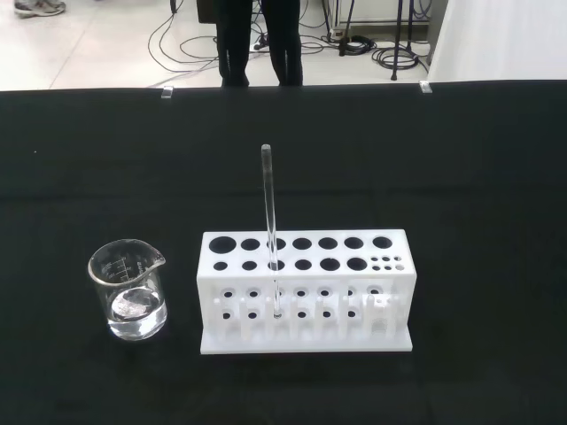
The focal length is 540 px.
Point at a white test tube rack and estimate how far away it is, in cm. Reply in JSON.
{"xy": [347, 281], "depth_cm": 56.1}
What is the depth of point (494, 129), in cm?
93.7
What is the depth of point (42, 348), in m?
0.598
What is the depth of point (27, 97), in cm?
102.4
